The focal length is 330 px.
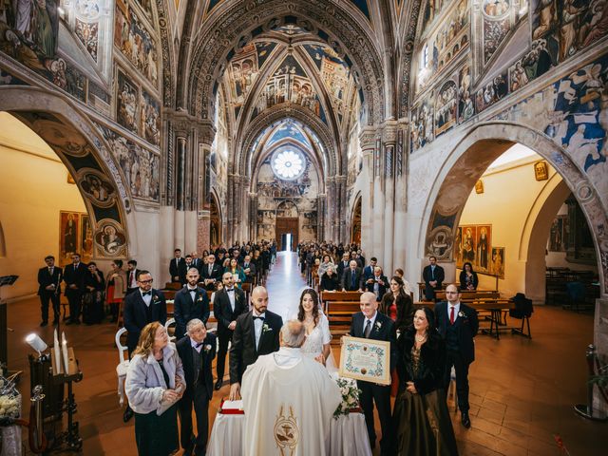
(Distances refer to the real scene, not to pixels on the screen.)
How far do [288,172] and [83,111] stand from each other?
106 ft

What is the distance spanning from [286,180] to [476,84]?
31.9 metres

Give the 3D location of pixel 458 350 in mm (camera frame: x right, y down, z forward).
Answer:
(1929, 1525, 4109)

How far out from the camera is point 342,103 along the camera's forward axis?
2355 cm

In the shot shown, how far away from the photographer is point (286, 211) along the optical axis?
39.0 meters

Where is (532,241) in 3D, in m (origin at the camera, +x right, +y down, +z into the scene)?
(7.99, 0.48, 11.51)

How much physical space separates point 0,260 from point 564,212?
20.5 metres

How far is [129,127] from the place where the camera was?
8992mm

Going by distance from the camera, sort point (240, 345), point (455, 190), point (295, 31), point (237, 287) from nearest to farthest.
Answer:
point (240, 345) < point (237, 287) < point (455, 190) < point (295, 31)

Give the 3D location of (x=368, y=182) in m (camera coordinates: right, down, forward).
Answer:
(2.65, -1.87, 13.60)

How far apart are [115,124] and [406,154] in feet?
30.1

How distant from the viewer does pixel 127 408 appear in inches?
160

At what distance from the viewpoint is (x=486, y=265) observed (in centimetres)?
1340

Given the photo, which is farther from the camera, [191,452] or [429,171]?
[429,171]

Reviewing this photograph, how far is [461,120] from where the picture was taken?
26.7 feet

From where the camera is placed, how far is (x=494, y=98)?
6.75m

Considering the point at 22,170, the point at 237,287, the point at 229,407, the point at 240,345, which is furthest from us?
the point at 22,170

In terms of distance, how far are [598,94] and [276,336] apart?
17.0 ft

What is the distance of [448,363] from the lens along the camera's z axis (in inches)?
163

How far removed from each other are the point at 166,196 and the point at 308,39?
537 inches

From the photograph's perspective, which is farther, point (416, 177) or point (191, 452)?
point (416, 177)

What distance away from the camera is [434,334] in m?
3.06

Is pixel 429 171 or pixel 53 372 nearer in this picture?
pixel 53 372
